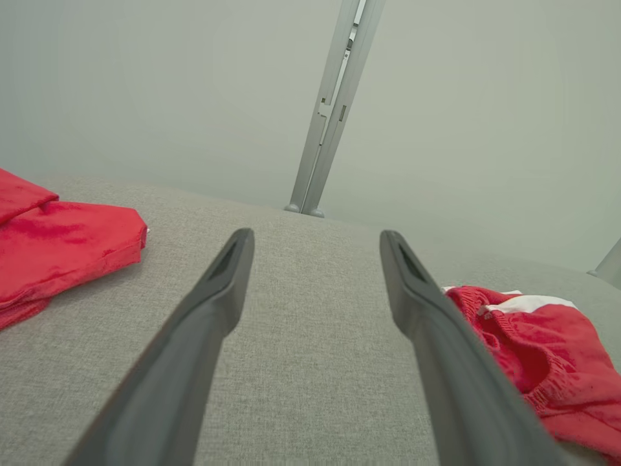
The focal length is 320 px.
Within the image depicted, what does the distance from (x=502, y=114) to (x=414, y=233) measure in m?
0.349

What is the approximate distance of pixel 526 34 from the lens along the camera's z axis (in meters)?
0.641

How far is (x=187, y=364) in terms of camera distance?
6.3cm

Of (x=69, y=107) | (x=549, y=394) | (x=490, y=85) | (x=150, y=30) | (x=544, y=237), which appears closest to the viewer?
(x=549, y=394)

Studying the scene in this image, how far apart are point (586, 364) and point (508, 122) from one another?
634 mm

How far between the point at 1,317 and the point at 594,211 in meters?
1.230

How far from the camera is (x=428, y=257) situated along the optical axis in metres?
0.453

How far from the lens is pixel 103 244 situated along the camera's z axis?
252 mm

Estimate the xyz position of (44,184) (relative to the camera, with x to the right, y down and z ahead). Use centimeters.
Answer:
(-32.3, -5.9, 37.1)

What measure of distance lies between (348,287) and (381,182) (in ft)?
1.649

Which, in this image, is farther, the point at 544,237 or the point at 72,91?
the point at 544,237

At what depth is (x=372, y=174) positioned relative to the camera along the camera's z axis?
768mm

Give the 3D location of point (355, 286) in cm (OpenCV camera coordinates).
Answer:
(4.8, 5.6, 33.8)

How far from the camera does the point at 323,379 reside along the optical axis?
0.235m

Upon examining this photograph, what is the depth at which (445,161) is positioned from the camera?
766 millimetres

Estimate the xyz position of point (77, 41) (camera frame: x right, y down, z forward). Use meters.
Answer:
(-0.446, -0.368, 0.572)

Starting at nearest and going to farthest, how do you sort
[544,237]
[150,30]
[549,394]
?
[549,394] → [150,30] → [544,237]

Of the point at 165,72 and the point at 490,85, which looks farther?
the point at 490,85

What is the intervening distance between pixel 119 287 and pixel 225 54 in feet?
1.752

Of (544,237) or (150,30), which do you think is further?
(544,237)

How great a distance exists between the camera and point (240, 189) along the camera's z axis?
2.479 feet

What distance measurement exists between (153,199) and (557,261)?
1.118m

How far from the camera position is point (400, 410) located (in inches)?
9.15
